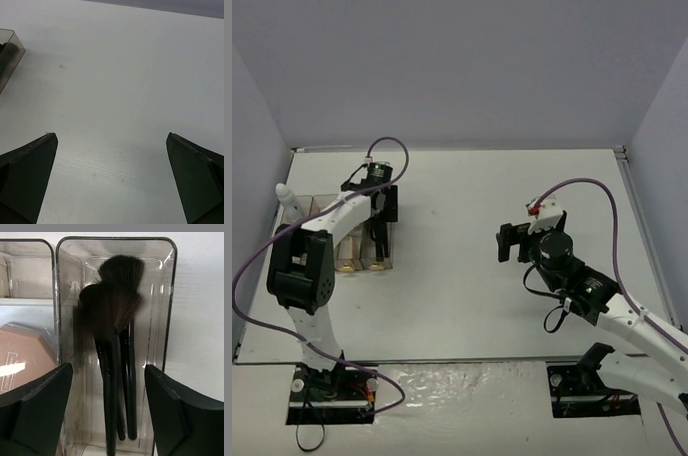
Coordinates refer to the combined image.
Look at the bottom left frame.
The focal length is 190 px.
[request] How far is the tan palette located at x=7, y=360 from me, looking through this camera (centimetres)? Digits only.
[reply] 13.3
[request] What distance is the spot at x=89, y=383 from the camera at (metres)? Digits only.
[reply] 0.208
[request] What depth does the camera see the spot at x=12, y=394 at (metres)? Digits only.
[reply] 0.085
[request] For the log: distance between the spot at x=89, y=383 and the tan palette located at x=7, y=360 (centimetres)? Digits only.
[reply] 9.5
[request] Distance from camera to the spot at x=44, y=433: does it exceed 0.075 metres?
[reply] yes
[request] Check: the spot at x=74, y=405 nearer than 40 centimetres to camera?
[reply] yes
